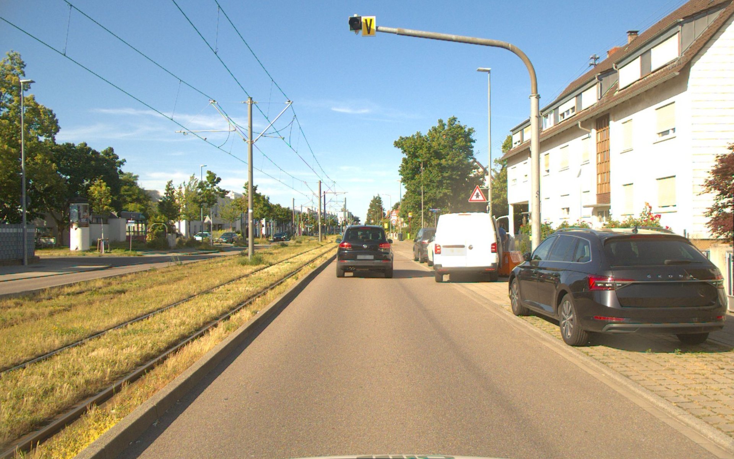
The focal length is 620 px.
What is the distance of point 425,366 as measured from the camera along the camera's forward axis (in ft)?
22.6

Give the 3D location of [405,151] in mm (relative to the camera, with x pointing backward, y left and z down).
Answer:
(-69014, -3665, -7897)

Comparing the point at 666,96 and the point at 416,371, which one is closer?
the point at 416,371

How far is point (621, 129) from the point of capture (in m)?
28.9

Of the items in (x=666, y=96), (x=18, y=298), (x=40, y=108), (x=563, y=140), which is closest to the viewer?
(x=18, y=298)

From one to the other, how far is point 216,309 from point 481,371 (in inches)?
257

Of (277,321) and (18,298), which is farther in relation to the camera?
(18,298)

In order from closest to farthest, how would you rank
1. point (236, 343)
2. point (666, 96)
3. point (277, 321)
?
point (236, 343), point (277, 321), point (666, 96)

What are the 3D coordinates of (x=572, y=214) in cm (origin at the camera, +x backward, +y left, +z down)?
(-3565, -1151, -60)

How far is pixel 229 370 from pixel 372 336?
257 centimetres

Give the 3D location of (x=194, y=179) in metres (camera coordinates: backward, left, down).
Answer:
(-67.59, 19.57, -4.84)

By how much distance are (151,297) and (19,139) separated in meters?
38.4

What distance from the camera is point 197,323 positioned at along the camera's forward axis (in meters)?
10.2

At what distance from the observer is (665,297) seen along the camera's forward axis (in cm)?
712

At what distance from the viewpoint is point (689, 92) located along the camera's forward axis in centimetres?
2285

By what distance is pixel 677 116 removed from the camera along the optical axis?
23704 millimetres

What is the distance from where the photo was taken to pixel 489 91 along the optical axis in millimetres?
29028

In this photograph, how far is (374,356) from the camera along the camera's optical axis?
24.4 ft

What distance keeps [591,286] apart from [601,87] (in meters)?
27.1

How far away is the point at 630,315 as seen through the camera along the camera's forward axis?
7118 millimetres

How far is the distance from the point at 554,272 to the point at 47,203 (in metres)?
55.2

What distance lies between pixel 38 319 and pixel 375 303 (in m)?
6.26

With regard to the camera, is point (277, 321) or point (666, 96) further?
point (666, 96)
